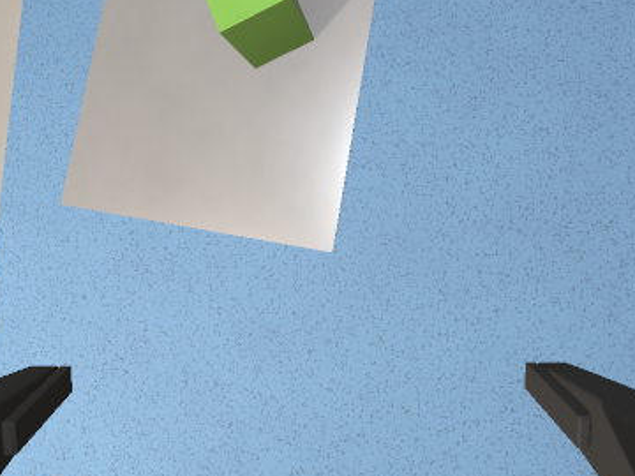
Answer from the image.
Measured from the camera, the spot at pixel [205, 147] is 38.0 cm away.
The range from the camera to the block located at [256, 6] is 30.7 cm.
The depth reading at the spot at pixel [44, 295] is 40.5 cm.
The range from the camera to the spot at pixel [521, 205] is 33.0 cm.
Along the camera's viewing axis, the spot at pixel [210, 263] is 37.6 cm out.
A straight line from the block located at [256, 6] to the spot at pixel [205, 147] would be 11.2 cm long.
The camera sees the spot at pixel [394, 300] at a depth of 34.6 cm.
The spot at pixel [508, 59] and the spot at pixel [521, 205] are 9.5 cm apart.
